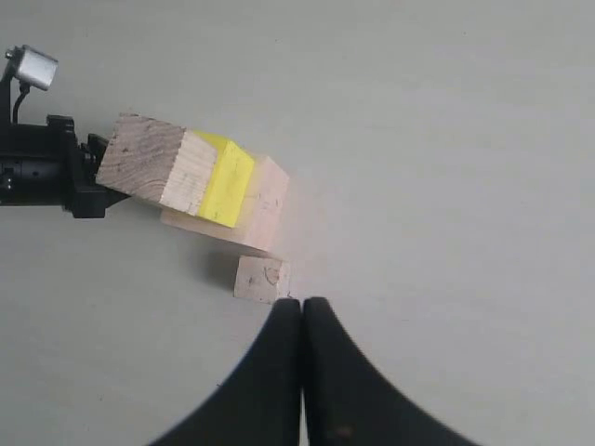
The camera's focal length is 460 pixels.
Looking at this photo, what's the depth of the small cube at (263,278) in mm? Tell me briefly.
The small cube at (263,278) sits 409 mm from the camera.
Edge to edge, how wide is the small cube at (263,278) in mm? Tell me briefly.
In reality, the small cube at (263,278) is 48 mm wide.
